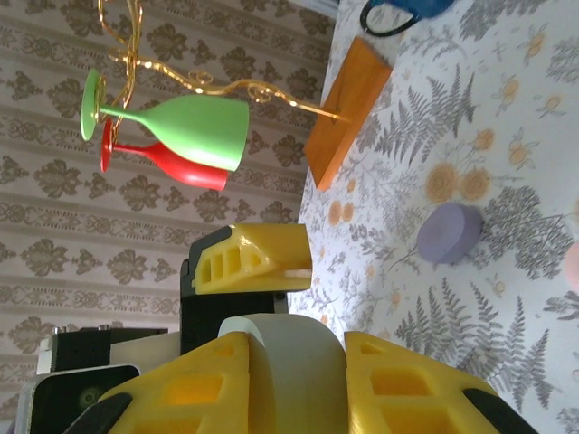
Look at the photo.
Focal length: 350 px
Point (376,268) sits 17 inches from the camera.
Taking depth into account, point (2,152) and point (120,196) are 8 inches apart.
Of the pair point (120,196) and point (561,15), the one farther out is point (120,196).
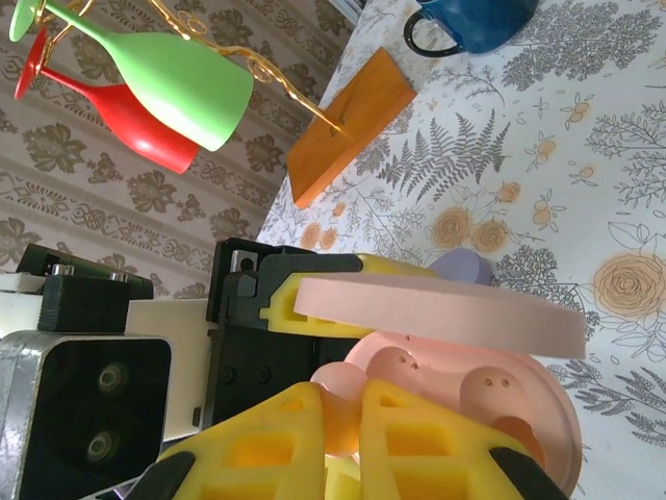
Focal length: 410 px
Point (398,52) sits 21 inches from the camera.
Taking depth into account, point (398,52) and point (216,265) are 19 inches apart.
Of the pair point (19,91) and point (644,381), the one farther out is point (19,91).
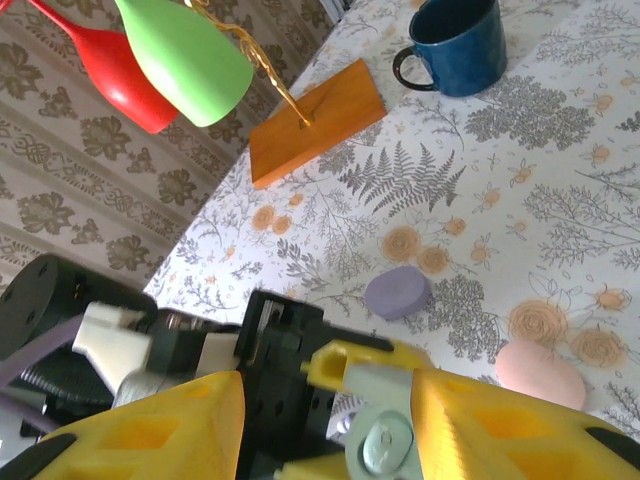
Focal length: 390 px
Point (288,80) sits 30 inches from the camera.
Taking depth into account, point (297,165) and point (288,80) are 11 inches apart.
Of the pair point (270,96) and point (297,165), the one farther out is point (270,96).
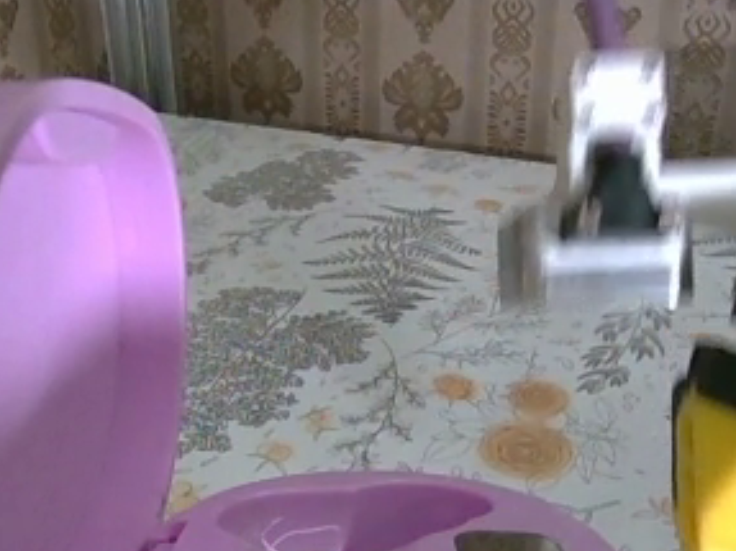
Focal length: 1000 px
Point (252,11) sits 33 inches from the camera.
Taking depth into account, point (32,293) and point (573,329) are 18 inches apart.
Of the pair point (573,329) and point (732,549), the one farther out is point (573,329).
